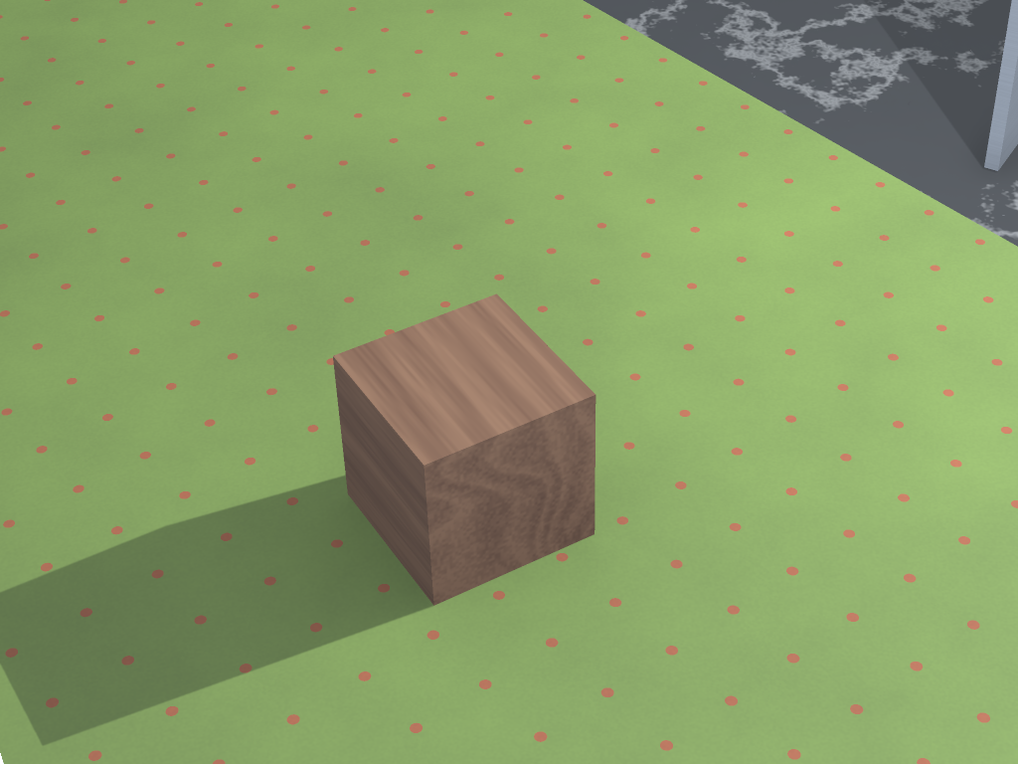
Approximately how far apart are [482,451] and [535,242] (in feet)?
0.41

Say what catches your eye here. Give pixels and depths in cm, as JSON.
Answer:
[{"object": "cube", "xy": [467, 446], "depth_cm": 36.0}]

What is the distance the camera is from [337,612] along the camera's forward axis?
0.38 metres

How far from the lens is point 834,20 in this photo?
6.762 feet

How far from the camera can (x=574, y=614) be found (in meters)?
0.38

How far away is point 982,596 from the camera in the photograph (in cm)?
37.9

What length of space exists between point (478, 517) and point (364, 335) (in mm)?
89

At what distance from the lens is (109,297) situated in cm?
46.2

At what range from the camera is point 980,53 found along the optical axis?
2.00m

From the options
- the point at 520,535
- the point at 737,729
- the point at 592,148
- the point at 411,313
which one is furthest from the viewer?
the point at 592,148

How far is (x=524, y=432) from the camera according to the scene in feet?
1.20

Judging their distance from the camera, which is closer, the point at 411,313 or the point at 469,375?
the point at 469,375

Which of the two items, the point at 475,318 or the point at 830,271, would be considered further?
the point at 830,271

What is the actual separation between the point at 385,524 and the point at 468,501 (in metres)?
0.03

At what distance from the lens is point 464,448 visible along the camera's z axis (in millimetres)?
359

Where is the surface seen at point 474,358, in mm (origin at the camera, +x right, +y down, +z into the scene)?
(-7, -5, 380)

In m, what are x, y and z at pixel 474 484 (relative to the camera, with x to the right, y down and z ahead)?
(-0.007, 0.020, 0.366)
